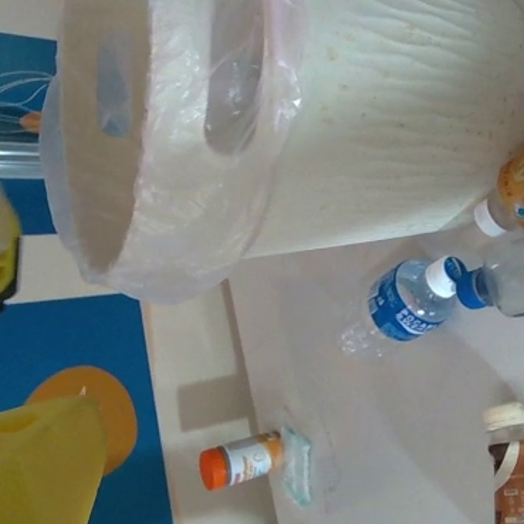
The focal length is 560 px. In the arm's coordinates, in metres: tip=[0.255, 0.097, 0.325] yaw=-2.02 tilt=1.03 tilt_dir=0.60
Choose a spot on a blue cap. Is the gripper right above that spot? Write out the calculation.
Blue cap: at (475, 293)
Where the gripper would land: right of the picture
Error right in the picture ≈ -0.216 m
Error up in the picture ≈ -0.025 m
Picture right, in the arm's axes = (cos(yaw), sin(yaw)) = (cos(-2.02), sin(-2.02)) = (-0.434, -0.901)
Picture up, in the arm's axes = (-sin(yaw), cos(yaw)) = (0.901, -0.434)
Move = error right × picture right + error up × picture up = -0.216 × (-0.434, -0.901) + (-0.025) × (0.901, -0.434) = (0.071, 0.205) m
Target = tip + move = (0.255, 0.097) + (0.071, 0.205) = (0.326, 0.302) m
Length of the move = √(0.071² + 0.205²) = 0.217 m
Lined up (within 0.02 m)? 0.217 ≥ 0.02, so no
